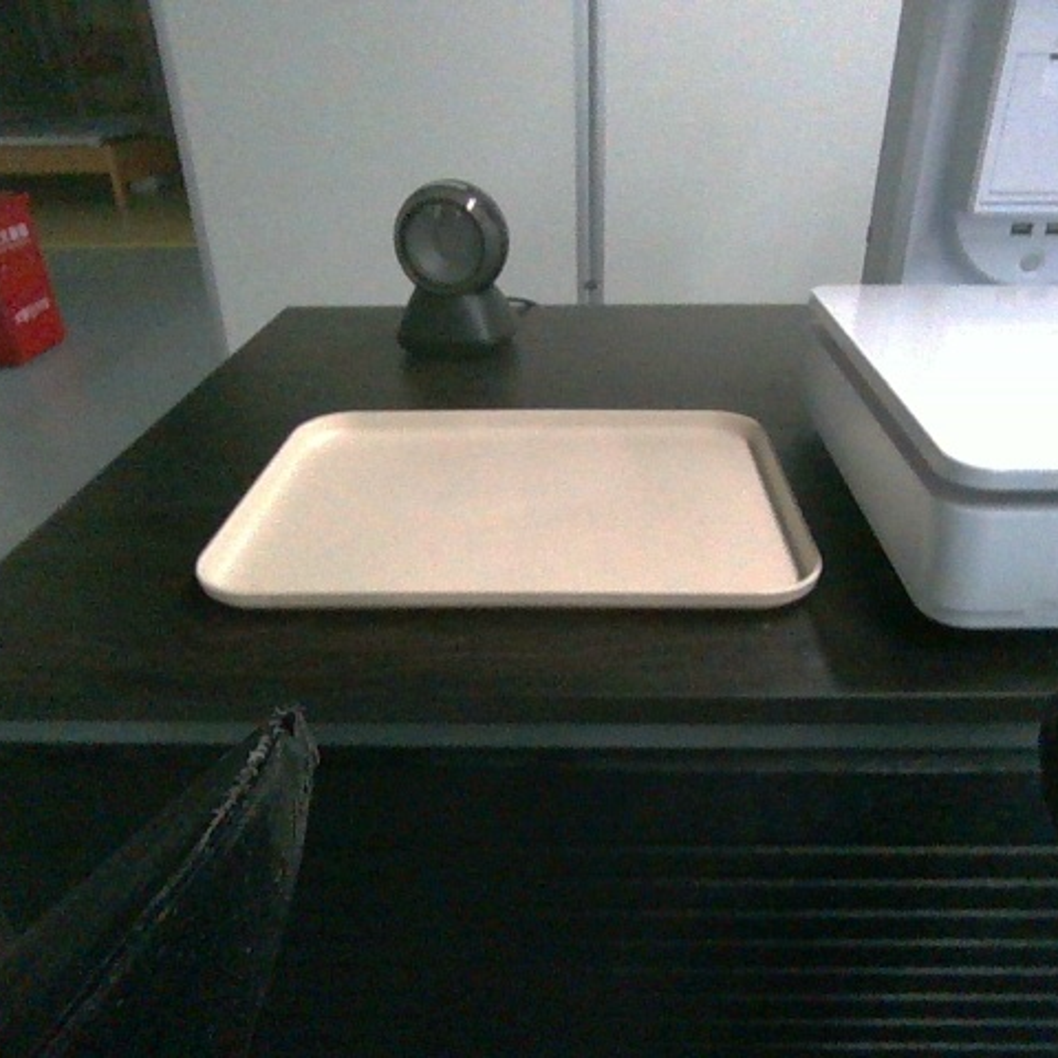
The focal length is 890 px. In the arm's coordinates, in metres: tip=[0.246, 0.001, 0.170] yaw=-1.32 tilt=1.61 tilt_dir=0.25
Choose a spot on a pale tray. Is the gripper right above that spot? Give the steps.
Pale tray: at (382, 508)
Going straight down, the gripper lands: below the image
Error right in the image ≈ -0.124 m
Error up in the image ≈ 0.375 m
Image right, in the arm's axes = (cos(yaw), sin(yaw)) = (cos(-1.32), sin(-1.32)) = (0.248, -0.969)
Image up, in the arm's axes = (-sin(yaw), cos(yaw)) = (0.969, 0.248)
Move = error right × image right + error up × image up = -0.124 × (0.248, -0.969) + 0.375 × (0.969, 0.248) = (0.333, 0.213) m
New position = tip + move = (0.246, 0.001) + (0.333, 0.213) = (0.579, 0.214) m
Distance to move = √(0.333² + 0.213²) = 0.395 m
Lined up (within 0.02 m)? 0.395 ≥ 0.02, so no
